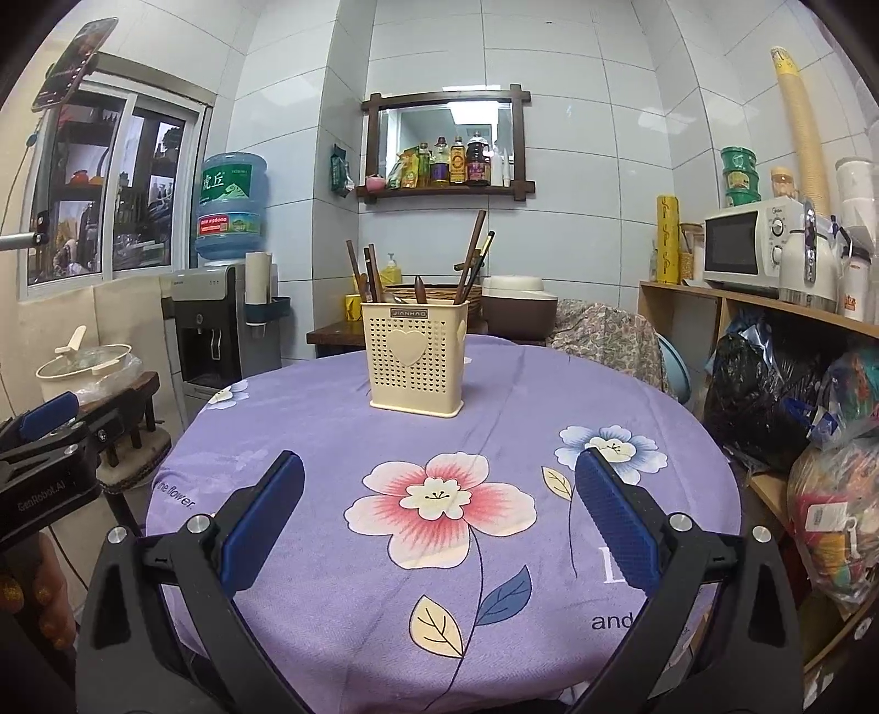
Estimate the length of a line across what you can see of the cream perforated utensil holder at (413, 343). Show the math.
Real span: about 13.6 cm
Opposite edges: (366, 354), (463, 359)
Span in pixels = sqrt((463 - 366)^2 + (359 - 354)^2) = 97 px
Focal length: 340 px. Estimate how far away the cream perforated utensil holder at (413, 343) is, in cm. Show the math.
Distance = focal length * real span / span in pixels = 340 * 13.6 / 97 = 47.7 cm
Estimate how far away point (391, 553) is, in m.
0.221
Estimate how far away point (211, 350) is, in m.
0.964
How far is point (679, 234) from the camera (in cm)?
102.0
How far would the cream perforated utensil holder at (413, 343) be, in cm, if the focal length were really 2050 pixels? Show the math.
Distance = focal length * real span / span in pixels = 2050 * 13.6 / 97 = 287.4 cm
